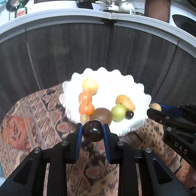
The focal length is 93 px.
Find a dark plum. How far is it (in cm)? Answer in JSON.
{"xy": [93, 132], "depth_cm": 10.6}
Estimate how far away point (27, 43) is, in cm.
25.1
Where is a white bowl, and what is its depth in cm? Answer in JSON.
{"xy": [138, 93], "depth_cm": 30.5}
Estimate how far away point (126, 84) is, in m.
0.344
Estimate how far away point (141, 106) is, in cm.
27.4
